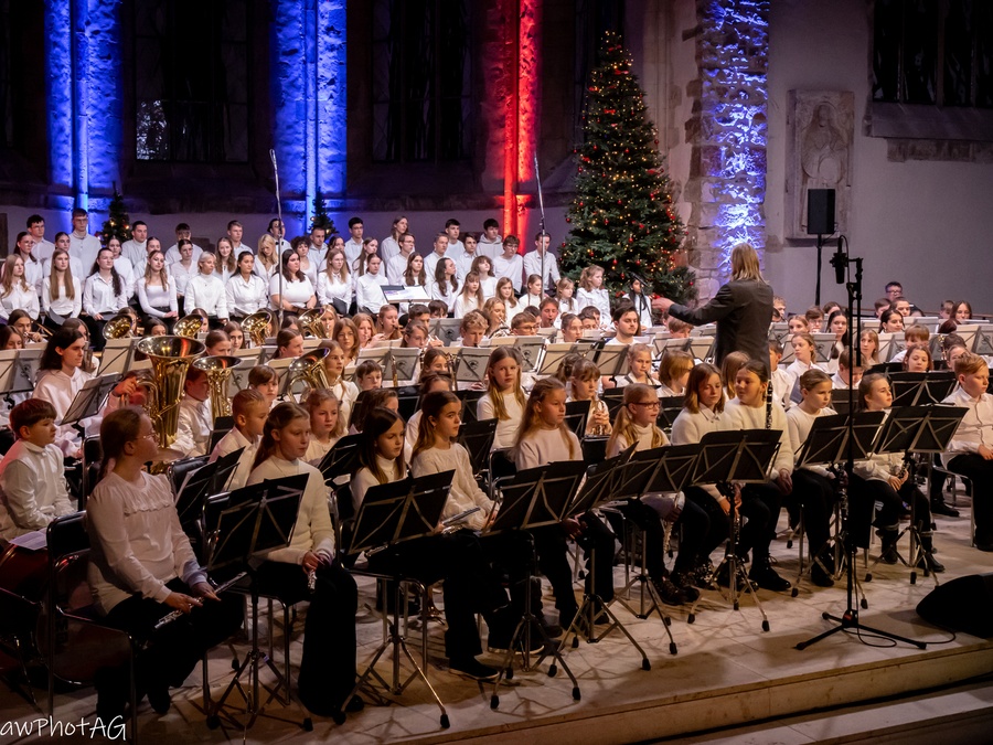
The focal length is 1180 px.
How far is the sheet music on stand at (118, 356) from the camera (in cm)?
888.3
